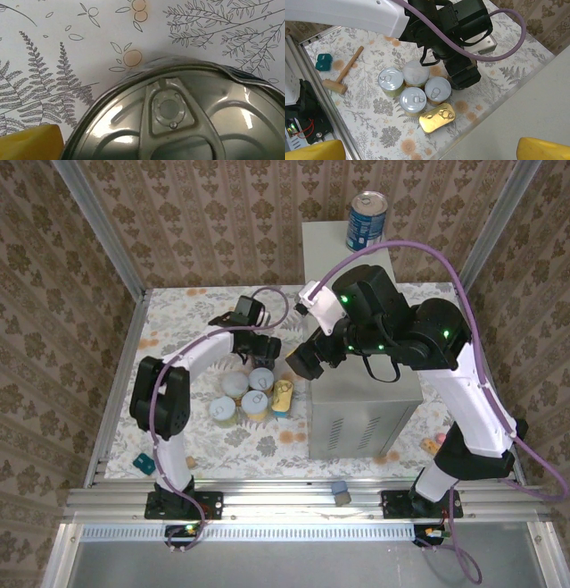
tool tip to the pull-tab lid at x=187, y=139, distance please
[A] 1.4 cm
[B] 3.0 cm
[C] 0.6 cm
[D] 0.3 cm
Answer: [B] 3.0 cm
